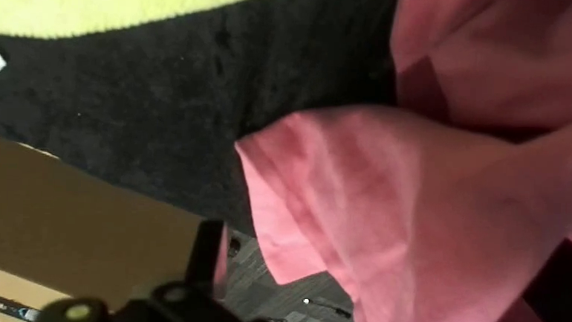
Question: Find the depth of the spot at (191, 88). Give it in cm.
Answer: 22.9 centimeters

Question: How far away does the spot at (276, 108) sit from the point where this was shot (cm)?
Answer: 22.8 centimeters

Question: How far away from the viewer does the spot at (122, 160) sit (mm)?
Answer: 276 millimeters

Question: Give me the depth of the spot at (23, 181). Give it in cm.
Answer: 68.2 centimeters

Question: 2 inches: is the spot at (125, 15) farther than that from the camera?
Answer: Yes

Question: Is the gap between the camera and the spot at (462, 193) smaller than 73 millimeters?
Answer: No

